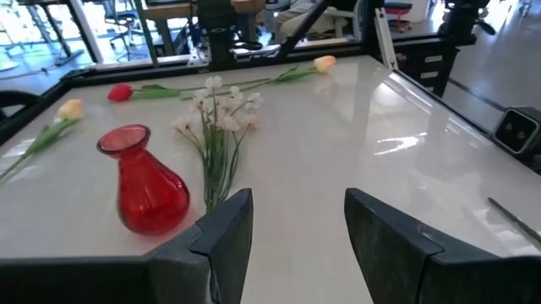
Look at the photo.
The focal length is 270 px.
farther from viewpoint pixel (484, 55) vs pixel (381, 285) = pixel (484, 55)
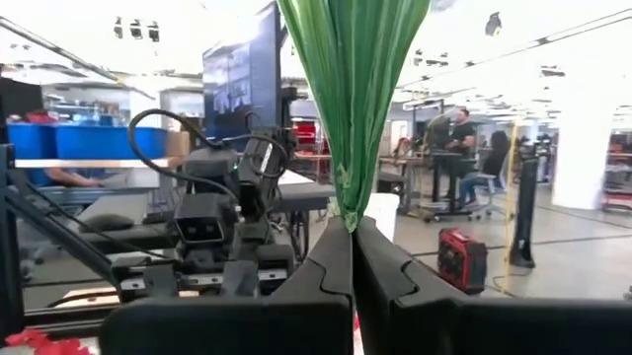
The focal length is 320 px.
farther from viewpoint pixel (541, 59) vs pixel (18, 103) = pixel (541, 59)
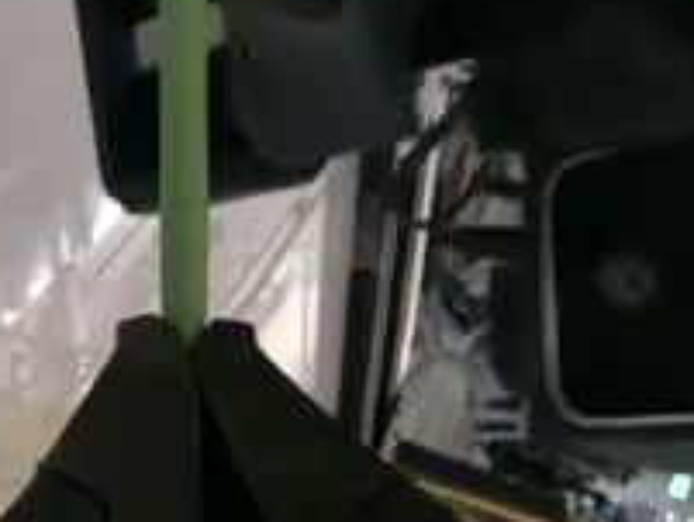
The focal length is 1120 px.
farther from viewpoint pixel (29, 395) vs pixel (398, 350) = pixel (398, 350)
